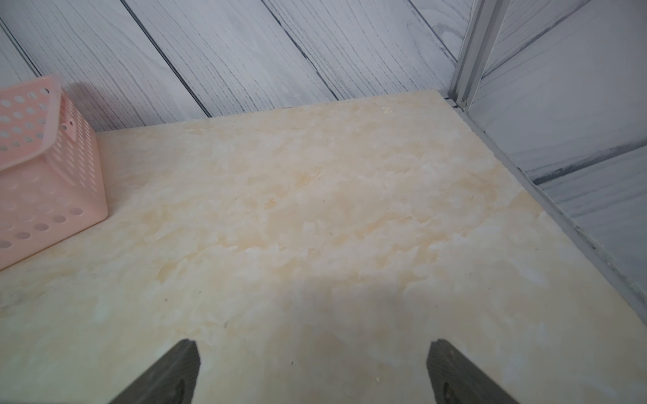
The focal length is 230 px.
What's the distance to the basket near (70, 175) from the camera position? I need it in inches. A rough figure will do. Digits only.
9
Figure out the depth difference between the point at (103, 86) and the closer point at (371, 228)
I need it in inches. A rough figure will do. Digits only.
6
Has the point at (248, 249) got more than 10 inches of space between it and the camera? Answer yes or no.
no
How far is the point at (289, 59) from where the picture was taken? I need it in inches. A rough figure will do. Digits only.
14
